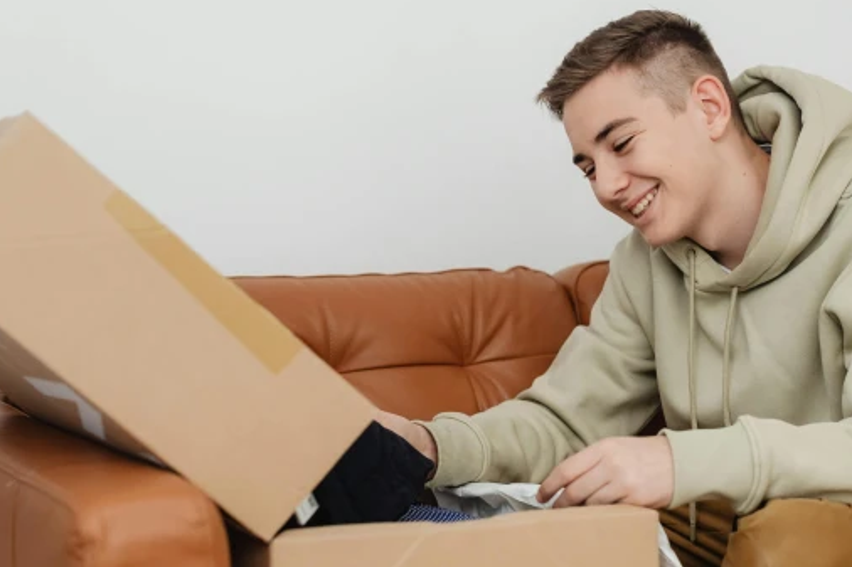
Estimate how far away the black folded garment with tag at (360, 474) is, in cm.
137.9
